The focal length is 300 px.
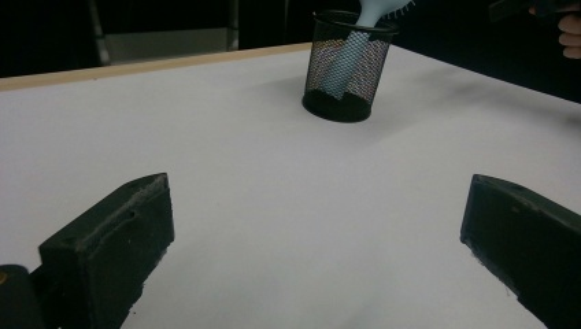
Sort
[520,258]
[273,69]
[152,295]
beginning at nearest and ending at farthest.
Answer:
[520,258], [152,295], [273,69]

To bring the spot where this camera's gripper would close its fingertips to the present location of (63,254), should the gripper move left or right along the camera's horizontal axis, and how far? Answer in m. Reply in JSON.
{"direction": "left", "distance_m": 0.050}

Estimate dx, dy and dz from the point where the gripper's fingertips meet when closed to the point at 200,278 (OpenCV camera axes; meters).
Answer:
(-0.058, 0.055, 0.047)

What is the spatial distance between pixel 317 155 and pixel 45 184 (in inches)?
8.07

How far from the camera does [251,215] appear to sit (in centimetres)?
20.3

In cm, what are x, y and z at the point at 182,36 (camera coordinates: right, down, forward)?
(-62.5, -74.4, 171.9)

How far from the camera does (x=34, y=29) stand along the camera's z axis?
3.674 ft

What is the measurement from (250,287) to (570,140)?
45.0 centimetres

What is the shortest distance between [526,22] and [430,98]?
31.8 centimetres

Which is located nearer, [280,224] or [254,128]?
[280,224]

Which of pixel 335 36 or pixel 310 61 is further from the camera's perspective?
pixel 310 61

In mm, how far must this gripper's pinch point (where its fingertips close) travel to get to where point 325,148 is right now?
175

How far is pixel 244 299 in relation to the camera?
15.5 cm

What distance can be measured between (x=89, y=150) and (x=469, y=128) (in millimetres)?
407

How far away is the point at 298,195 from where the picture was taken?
226 millimetres

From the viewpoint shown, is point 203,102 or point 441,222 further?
point 203,102

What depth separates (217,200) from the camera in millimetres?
211

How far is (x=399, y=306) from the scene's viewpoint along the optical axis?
6.46 inches

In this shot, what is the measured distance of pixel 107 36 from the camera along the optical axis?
4.849 feet

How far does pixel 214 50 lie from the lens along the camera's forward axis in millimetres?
1888

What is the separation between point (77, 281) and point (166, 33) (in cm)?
188.5

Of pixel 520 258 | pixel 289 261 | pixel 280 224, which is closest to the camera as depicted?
pixel 520 258

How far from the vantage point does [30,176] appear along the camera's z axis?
0.670 feet

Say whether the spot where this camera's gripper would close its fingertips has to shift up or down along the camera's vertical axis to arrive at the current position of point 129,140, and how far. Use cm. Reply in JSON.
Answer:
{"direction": "up", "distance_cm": 2.8}

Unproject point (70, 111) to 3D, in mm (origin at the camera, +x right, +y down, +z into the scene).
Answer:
(-207, -50, 278)

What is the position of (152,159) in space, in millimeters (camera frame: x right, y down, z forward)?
(-110, -4, 237)

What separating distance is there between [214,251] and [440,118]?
33.2 centimetres
